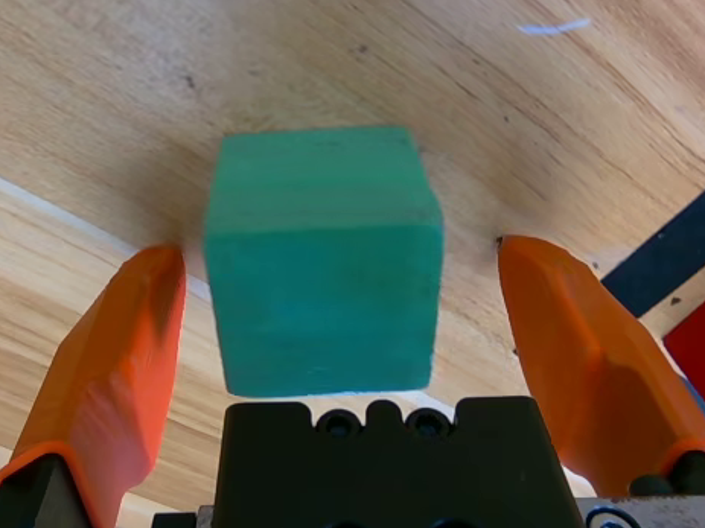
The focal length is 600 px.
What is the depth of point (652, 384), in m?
0.09
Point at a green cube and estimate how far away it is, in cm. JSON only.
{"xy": [323, 244], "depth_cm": 9.9}
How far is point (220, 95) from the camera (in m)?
0.13
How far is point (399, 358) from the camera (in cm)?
11.3
